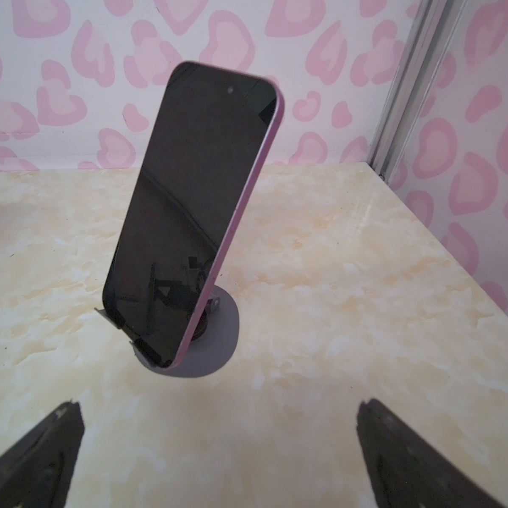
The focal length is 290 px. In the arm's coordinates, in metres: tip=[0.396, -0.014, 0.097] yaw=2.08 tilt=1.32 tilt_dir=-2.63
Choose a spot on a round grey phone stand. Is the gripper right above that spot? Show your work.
Round grey phone stand: at (213, 344)
Where the gripper would land: (217, 490)
Error right in the image ≈ -0.003 m
Error up in the image ≈ 0.082 m
Image right, in the arm's axes = (cos(yaw), sin(yaw)) = (cos(2.08), sin(2.08)) = (-0.487, 0.873)
Image up, in the arm's axes = (-sin(yaw), cos(yaw)) = (-0.873, -0.487)
Move = error right · image right + error up · image up = -0.003 · (-0.487, 0.873) + 0.082 · (-0.873, -0.487) = (-0.070, -0.043) m
Goal = tip + move = (0.396, -0.014) + (-0.070, -0.043) = (0.326, -0.057) m
Distance to move = √((-0.070)² + (-0.043)²) = 0.082 m
Lined up (within 0.02 m)? 0.082 ≥ 0.02, so no
